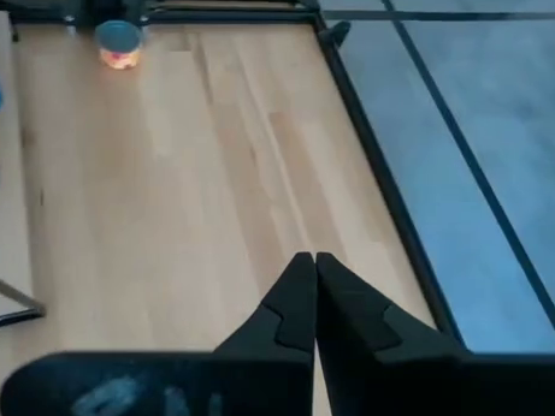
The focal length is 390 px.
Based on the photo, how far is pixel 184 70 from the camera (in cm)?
61.8

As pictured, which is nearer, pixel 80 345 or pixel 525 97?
pixel 80 345

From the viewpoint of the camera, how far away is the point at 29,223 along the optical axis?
0.459 m

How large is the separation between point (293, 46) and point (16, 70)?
17.43 inches

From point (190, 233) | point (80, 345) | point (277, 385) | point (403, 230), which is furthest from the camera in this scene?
point (403, 230)

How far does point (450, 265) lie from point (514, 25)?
1906 millimetres

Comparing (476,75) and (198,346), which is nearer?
(198,346)

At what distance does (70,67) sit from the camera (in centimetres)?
55.9

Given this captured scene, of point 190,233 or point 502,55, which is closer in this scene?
point 190,233

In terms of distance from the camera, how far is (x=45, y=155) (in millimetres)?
498

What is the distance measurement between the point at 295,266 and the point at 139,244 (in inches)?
17.10

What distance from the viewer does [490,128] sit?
2.123m

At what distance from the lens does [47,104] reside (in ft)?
1.729

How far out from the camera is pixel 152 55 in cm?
61.1

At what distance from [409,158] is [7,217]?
172.5 cm

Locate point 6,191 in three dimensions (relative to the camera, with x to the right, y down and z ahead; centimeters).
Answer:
(-30.3, -1.8, 42.5)

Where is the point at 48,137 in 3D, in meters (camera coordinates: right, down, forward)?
(-0.305, -0.094, 0.509)

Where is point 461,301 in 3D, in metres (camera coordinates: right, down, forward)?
(0.762, 0.386, 1.627)

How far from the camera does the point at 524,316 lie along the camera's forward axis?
1.697 metres

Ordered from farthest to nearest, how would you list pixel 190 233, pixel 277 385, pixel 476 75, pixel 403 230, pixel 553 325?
pixel 476 75, pixel 553 325, pixel 403 230, pixel 190 233, pixel 277 385

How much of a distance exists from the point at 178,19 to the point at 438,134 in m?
1.653

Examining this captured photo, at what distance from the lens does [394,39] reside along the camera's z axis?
2.171 m

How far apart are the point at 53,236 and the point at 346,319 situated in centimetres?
48.5
